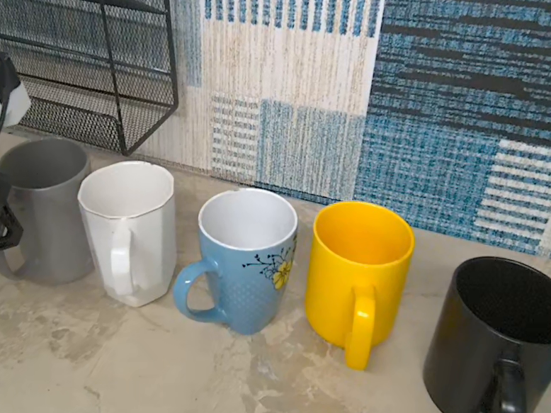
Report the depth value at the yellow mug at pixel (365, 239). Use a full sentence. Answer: The camera sees the yellow mug at pixel (365, 239) at a depth of 17.0in.
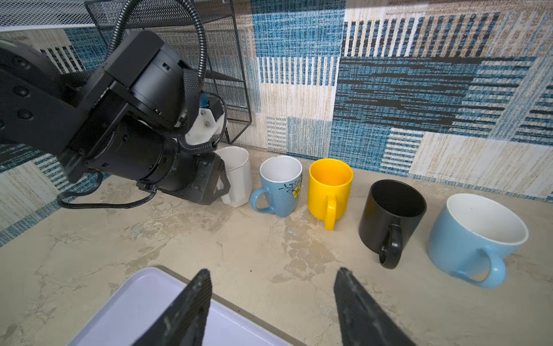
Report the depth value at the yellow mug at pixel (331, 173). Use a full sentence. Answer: The camera sees the yellow mug at pixel (331, 173) at a depth of 16.1in.
